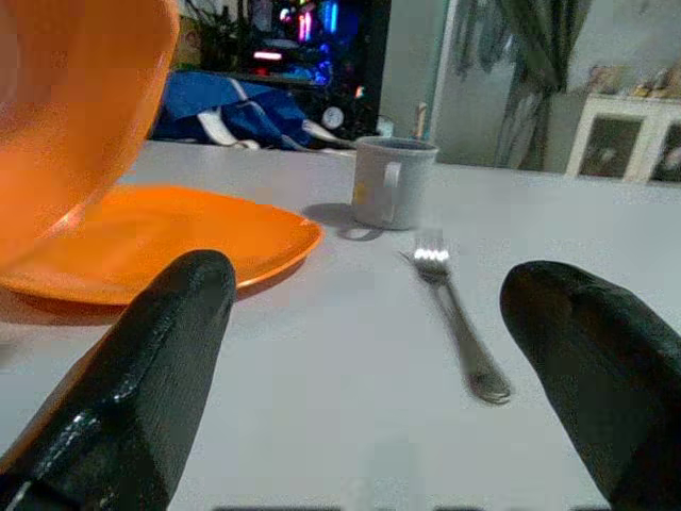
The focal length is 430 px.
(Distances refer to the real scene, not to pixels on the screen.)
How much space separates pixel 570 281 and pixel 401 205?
0.327 metres

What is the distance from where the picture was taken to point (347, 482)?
16.4 centimetres

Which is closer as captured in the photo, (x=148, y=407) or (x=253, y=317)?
(x=148, y=407)

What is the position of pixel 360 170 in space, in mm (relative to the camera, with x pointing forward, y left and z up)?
(427, -17, 80)

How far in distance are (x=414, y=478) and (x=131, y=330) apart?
0.466 ft

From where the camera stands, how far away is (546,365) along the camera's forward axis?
0.090 m

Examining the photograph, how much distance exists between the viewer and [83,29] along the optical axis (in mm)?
180

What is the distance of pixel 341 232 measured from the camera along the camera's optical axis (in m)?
0.412

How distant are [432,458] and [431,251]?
226 millimetres

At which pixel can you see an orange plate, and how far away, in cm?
(160,240), 35.0 cm

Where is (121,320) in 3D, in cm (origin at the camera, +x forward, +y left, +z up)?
(6.9, 3.5, -1.1)

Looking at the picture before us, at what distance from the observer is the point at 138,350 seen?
0.203 ft

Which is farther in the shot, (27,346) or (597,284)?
(27,346)

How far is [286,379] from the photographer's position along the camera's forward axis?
21.6 cm

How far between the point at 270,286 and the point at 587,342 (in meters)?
0.244

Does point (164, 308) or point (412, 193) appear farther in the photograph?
point (412, 193)

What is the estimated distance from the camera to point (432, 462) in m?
0.176

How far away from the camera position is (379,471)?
17.0 centimetres
